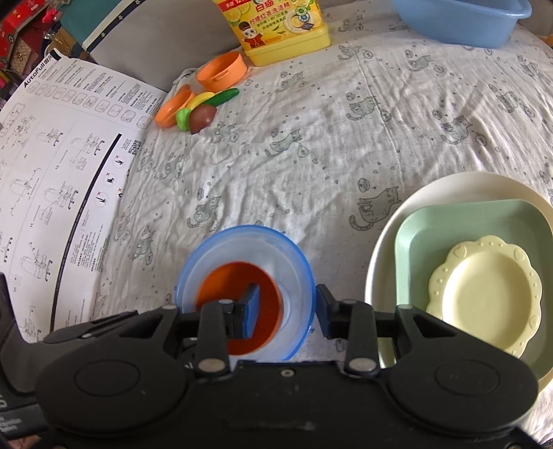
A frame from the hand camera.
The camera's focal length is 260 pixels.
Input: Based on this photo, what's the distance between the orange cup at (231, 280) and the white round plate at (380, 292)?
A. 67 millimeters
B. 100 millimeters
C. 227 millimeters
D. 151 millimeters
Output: B.
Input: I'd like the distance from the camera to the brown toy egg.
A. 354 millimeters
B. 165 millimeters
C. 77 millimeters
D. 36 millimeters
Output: A.
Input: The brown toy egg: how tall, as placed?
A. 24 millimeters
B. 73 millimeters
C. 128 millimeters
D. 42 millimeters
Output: A.
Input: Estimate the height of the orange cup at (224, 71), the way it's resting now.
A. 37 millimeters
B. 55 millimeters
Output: A.
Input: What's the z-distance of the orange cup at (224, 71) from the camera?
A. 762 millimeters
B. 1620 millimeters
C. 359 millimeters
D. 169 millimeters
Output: C.
